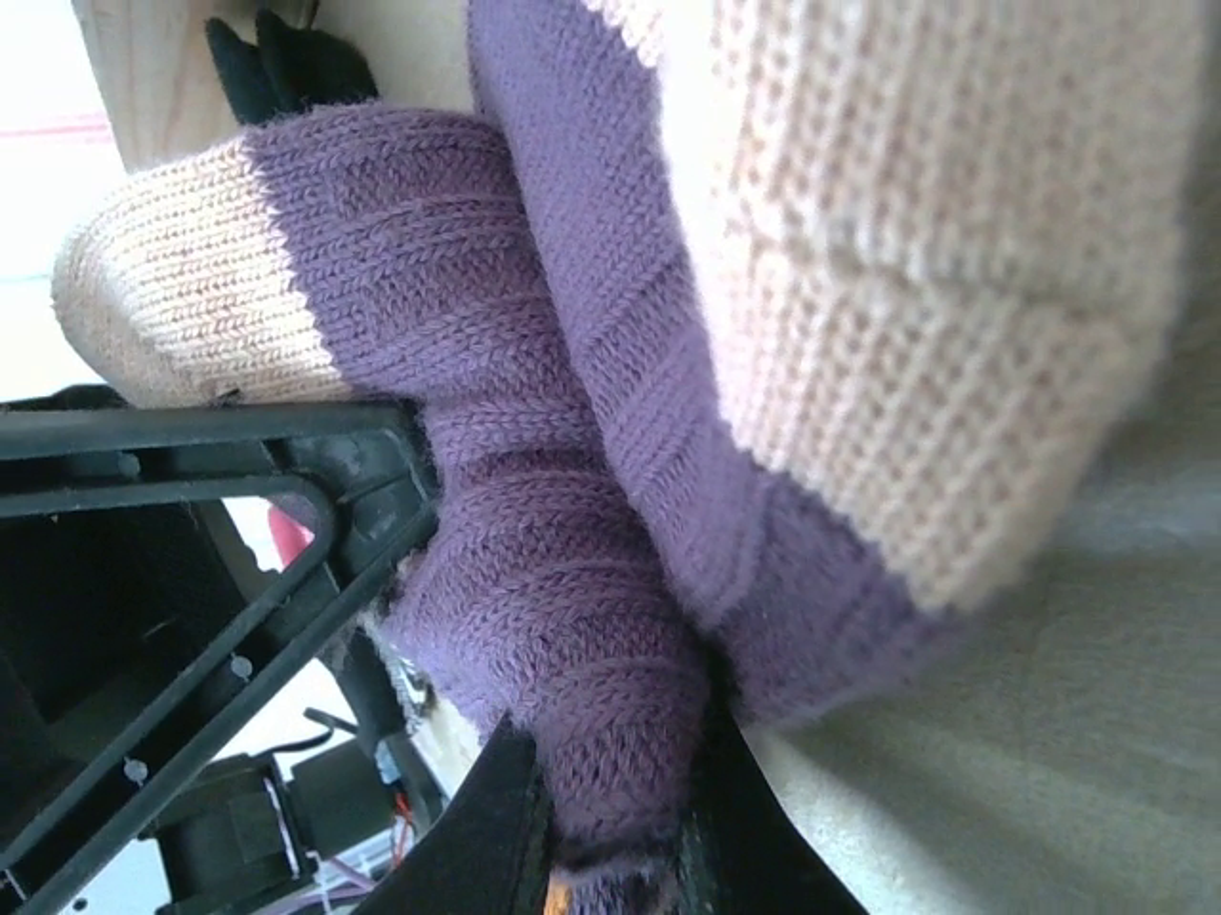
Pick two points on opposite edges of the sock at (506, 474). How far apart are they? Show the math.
Physical span ≈ 7.7 cm
Endpoints: (204, 153), (704, 685)
Apparent span = √((704 − 204)² + (685 − 153)²) = 730 px
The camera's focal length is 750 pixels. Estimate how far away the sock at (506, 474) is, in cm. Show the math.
Depth = focal length × physical span ÷ apparent span = 750 × 7.7 ÷ 730 = 7.9 cm
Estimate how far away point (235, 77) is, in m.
0.153
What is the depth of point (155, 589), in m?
0.124
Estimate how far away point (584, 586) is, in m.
0.073
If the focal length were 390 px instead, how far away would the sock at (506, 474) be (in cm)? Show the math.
Depth = focal length × physical span ÷ apparent span = 390 × 7.7 ÷ 730 = 4.1 cm
